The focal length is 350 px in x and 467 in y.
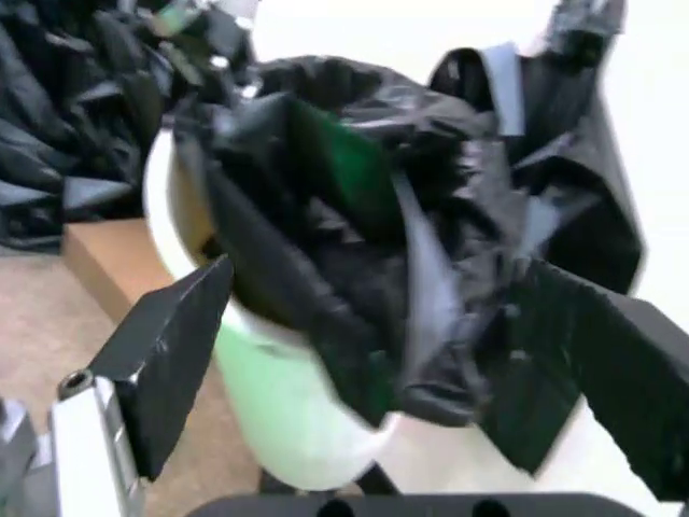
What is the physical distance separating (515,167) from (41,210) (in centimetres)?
78.8

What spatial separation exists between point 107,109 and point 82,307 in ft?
0.992

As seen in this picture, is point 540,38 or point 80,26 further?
point 80,26

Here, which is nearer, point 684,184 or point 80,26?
point 684,184

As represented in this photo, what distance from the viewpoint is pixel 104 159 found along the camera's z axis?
0.696m

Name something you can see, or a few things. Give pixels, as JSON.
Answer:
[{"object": "bag", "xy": [355, 205]}]

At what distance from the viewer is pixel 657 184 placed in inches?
15.71

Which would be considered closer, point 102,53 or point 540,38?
point 540,38

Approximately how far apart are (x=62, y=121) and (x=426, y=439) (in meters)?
0.800

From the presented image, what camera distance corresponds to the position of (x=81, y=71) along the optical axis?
664mm

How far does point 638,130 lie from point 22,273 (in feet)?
3.015

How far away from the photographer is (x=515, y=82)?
0.379 metres

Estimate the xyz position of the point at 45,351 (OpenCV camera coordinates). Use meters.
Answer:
(-0.432, 0.101, 0.509)

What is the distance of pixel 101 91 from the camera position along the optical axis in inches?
26.77

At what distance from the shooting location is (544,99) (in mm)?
408

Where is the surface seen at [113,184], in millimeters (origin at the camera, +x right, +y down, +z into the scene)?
(-458, -114, 703)

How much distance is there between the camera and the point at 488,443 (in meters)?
0.506

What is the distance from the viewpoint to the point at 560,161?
35.4cm
